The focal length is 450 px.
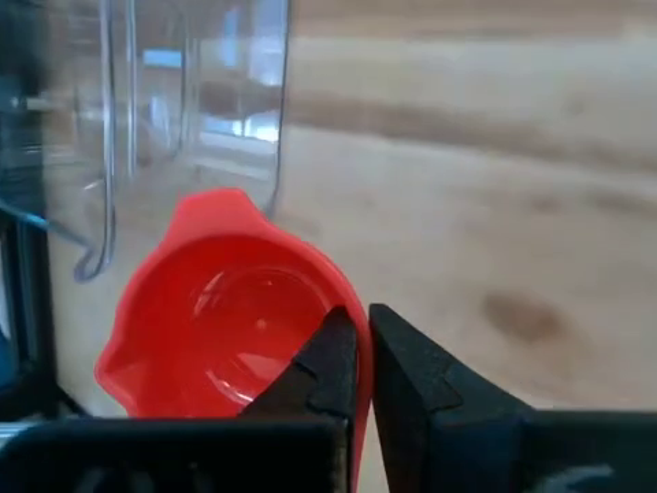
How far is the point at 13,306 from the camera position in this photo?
1.561ft

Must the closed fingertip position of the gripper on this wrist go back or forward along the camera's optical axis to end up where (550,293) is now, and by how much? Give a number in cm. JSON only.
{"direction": "forward", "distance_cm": 7.1}

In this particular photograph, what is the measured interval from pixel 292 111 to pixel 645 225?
0.17 metres

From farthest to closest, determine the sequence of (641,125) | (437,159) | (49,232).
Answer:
(49,232) → (437,159) → (641,125)

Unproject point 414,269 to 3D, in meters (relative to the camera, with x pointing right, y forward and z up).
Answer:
(0.041, 0.214, -0.011)

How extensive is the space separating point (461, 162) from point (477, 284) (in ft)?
0.18

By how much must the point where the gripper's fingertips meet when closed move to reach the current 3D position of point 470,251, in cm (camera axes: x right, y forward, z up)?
(5.4, 8.7, 1.7)

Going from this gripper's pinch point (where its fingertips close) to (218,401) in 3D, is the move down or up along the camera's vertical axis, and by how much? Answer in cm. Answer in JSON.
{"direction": "down", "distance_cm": 2.3}

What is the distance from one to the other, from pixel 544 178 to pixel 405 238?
2.58 inches

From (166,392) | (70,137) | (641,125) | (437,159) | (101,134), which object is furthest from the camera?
(70,137)

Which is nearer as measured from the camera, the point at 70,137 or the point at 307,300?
the point at 307,300

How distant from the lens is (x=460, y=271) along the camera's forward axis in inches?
7.88

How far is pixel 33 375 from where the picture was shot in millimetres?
481

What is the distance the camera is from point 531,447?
0.04 metres

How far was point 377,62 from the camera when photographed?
0.678 ft

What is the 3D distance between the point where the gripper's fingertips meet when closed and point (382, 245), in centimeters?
11.5

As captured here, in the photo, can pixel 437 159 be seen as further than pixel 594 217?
Yes

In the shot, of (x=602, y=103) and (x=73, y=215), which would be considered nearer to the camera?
(x=602, y=103)

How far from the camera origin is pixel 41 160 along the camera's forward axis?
42.4 centimetres

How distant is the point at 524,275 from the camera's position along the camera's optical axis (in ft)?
0.60

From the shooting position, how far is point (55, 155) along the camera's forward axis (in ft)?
1.33

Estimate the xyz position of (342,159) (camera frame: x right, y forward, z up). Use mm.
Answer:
(7, 226, 44)

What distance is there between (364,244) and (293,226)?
47 mm

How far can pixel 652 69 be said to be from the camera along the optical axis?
150mm

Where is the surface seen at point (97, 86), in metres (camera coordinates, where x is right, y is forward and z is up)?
(-0.183, 0.347, 0.127)

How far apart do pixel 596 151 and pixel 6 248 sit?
1.718 ft

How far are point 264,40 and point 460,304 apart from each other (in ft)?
0.57
